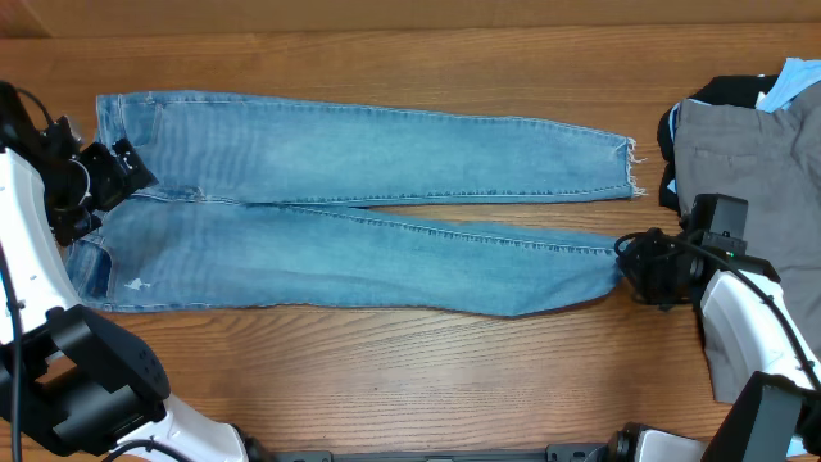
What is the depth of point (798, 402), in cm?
42.5
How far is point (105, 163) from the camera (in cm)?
68.3
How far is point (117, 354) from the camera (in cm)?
44.2
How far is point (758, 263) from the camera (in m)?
0.62
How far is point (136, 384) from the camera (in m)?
0.46
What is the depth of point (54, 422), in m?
0.45
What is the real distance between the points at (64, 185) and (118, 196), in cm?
7.3
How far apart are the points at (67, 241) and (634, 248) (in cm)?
72.1
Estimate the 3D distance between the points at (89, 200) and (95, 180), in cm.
2.5
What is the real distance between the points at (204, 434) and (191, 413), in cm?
2.5
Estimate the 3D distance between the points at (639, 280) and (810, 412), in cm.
34.7
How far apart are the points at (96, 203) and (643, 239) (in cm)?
68.8
